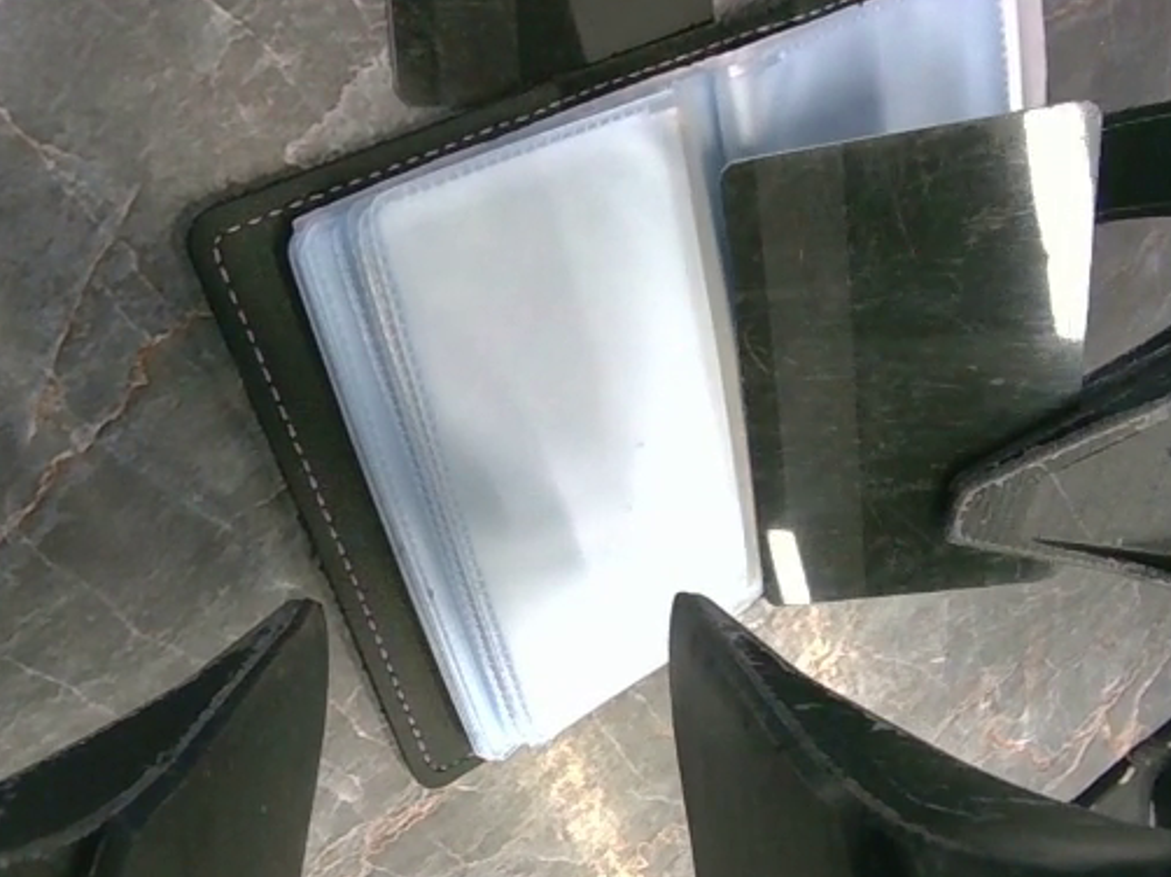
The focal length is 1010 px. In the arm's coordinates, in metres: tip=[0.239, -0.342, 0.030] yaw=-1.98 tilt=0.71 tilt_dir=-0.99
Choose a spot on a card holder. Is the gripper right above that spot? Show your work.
Card holder: at (337, 257)
Where the gripper would land: (462, 592)
Gap right in the image ≈ -0.018 m
Gap up in the image ≈ 0.052 m
Image right, in the arm's axes = (cos(yaw), sin(yaw)) = (cos(-1.98), sin(-1.98)) = (-0.398, -0.917)
Image up, in the arm's axes = (-sin(yaw), cos(yaw)) = (0.917, -0.398)
Move = gap right × image right + gap up × image up = -0.018 × (-0.398, -0.917) + 0.052 × (0.917, -0.398) = (0.055, -0.004) m
Goal = tip + move = (0.239, -0.342) + (0.055, -0.004) = (0.294, -0.346) m
Distance to move = √(0.055² + (-0.004)²) = 0.055 m
Lined up (within 0.02 m)? 0.055 ≥ 0.02, so no
